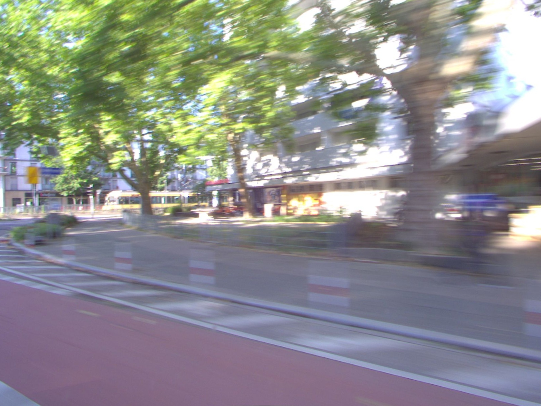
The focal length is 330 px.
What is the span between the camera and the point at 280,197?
3156cm

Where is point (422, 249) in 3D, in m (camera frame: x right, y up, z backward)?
(3.27, -0.96, -7.19)

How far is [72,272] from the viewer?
25.5 ft

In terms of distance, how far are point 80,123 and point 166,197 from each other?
169ft

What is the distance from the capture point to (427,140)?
7.00m

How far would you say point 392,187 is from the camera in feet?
73.5

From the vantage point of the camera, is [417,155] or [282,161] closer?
[417,155]

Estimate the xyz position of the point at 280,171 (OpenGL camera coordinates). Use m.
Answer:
(0.94, 2.82, -30.73)

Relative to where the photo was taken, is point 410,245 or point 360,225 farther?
point 360,225

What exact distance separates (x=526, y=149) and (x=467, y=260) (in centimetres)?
783

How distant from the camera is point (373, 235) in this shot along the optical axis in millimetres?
11040

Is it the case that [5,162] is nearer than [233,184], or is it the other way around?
[233,184]

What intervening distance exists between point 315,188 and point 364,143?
13.2m

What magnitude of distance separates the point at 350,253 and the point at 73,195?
72194mm

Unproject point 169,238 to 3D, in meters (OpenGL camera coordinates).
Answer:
(-4.22, -1.40, -13.72)

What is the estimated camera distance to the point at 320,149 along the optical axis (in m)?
28.7

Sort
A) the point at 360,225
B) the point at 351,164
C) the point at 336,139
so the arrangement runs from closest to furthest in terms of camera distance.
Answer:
the point at 360,225, the point at 351,164, the point at 336,139

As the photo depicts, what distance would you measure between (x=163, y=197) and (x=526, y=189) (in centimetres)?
5405

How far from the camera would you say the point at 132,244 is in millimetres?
12010

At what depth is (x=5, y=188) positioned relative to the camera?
5996cm

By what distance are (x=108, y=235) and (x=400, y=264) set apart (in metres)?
12.7

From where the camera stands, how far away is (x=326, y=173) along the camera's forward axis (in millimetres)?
24284

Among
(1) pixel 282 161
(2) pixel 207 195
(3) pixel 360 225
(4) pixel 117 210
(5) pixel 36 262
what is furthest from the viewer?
(4) pixel 117 210
